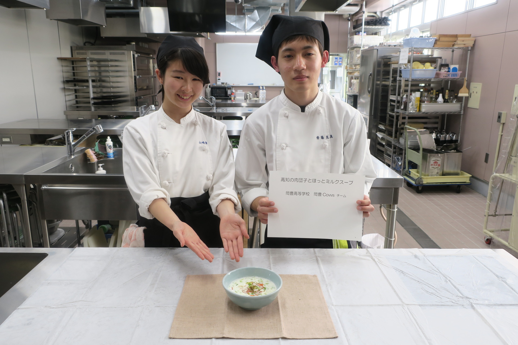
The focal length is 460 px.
**Question:** I want to know how far the burlap placemat at [259, 324] is from the camera. Use metres.
**Answer:** 1.10 m

**Question:** width of the black chef hat at [288, 30], in metres?
**Answer:** 0.23 m

**Question:** How long is the burlap placemat at [259, 324] in reality, in metres?
**Answer:** 0.37 m

**Question:** Along whichever side is longest, how long is the metal baking tray at [440, 107], in metres?
**Answer:** 0.39 m

